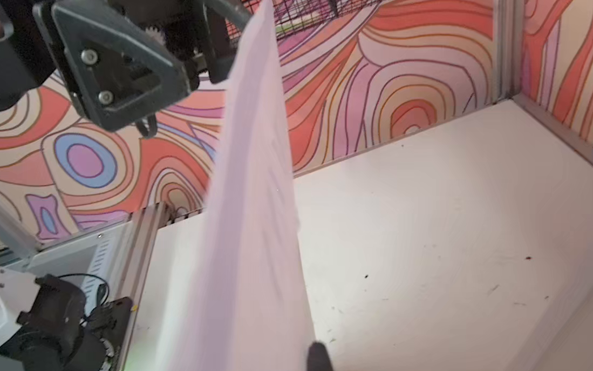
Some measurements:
Question: How far apart are pixel [21, 345] and pixel [505, 234] in real space, point to point, in m?
Answer: 0.602 m

Question: How much farther into the scene does pixel [360, 241] lie than pixel [440, 291], in m?
Answer: 0.092 m

Question: What distance separates pixel [538, 1] from the camera, in m?
Answer: 0.550 m

Question: Can you tell how far pixel [567, 26] is from the camera, in m?
Answer: 0.515 m

Question: Is pixel [45, 127] or is pixel [505, 234] the farther one from the camera?
Answer: pixel [45, 127]

